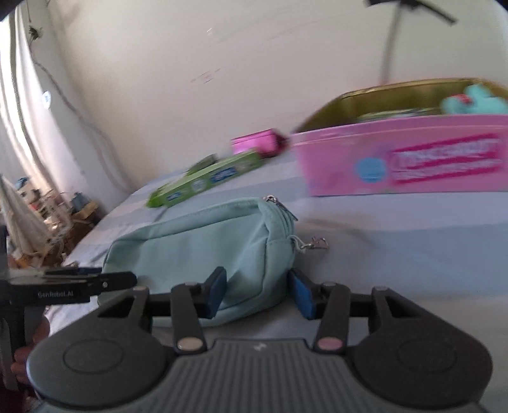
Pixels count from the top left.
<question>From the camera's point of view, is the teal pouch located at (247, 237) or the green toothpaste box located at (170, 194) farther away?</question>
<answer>the green toothpaste box</answer>
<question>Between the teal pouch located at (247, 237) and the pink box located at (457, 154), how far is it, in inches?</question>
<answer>7.0 in</answer>
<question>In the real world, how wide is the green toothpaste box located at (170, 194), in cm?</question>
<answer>3.8 cm</answer>
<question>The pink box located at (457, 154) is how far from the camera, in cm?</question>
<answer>13.2 cm</answer>
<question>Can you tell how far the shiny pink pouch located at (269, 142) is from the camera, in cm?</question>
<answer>40.9 cm</answer>
